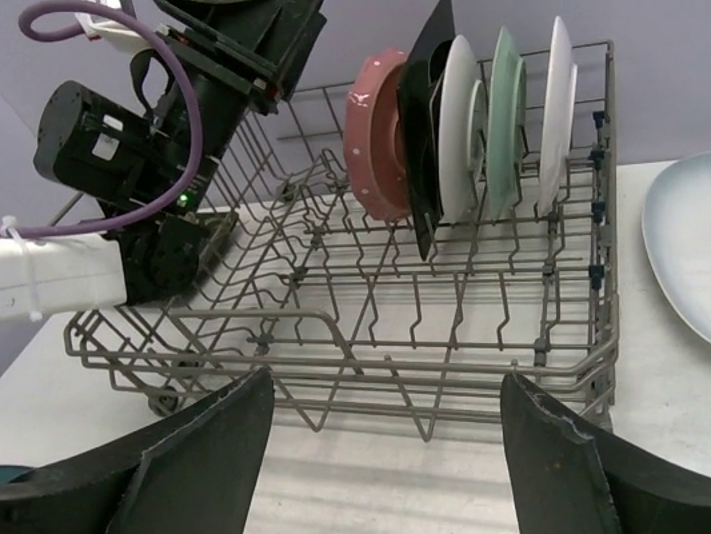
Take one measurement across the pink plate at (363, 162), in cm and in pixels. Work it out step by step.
True span ~ 15.8 cm
Edges: (373, 57), (377, 219)
Apparent span = sqrt((377 - 373)**2 + (219 - 57)**2) = 162 px
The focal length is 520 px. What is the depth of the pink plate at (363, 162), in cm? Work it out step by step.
Distance = focal length * true span / apparent span = 520 * 15.8 / 162 = 50.7 cm
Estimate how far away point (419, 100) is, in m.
0.473
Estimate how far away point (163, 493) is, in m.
0.083
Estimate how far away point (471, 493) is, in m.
0.449
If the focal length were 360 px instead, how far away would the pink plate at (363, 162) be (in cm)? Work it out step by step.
Distance = focal length * true span / apparent span = 360 * 15.8 / 162 = 35.1 cm
